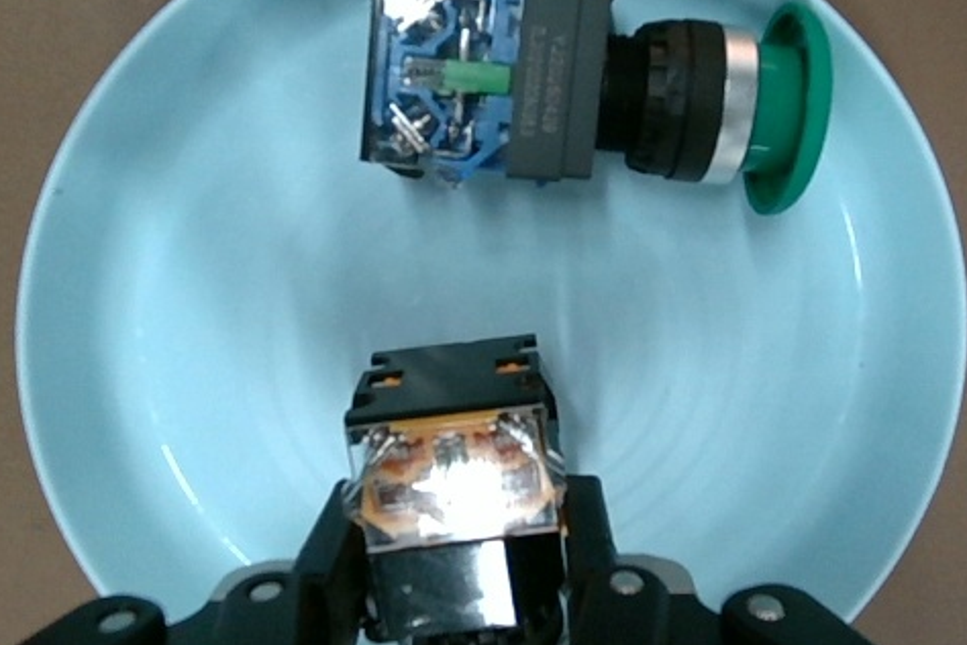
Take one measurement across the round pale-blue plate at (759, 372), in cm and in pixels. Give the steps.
True size ≈ 17.5 cm
Edge pixels: (27, 249), (959, 249)
Apparent size = 959 − 27 = 932 px
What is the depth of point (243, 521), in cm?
17.5
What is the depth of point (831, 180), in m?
0.162
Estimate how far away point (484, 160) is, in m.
0.136
